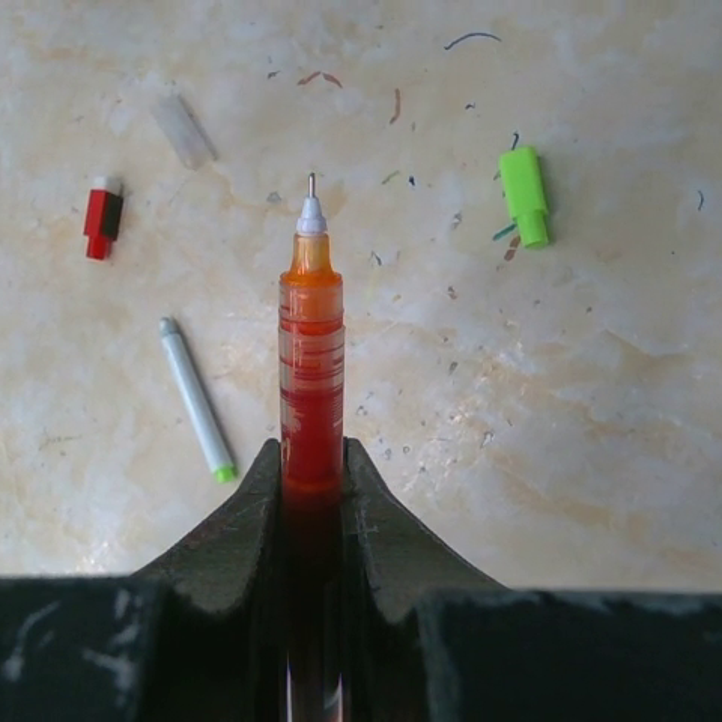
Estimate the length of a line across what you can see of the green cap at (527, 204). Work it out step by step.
Physical span ≈ 3.5 cm
Endpoints: (515, 149), (536, 245)
Apparent span = sqrt((536 - 515)^2 + (245 - 149)^2) = 98 px
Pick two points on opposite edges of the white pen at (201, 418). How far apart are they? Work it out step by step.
Physical span ≈ 8.2 cm
Endpoints: (161, 319), (227, 480)
Apparent span = sqrt((227 - 161)^2 + (480 - 319)^2) = 174 px
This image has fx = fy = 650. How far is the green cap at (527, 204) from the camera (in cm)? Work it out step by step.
Distance from the camera = focal length * physical span / apparent span = 650 * 3.5 / 98 = 23.2 cm
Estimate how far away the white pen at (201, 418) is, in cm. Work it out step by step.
Distance from the camera = focal length * physical span / apparent span = 650 * 8.2 / 174 = 30.6 cm
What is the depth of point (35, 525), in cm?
34.1
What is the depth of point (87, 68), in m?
0.346
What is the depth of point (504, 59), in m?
0.247
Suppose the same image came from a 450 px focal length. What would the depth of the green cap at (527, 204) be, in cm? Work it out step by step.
Distance from the camera = focal length * physical span / apparent span = 450 * 3.5 / 98 = 16.1 cm
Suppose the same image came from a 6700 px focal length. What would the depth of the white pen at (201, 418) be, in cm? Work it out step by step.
Distance from the camera = focal length * physical span / apparent span = 6700 * 8.2 / 174 = 315.7 cm
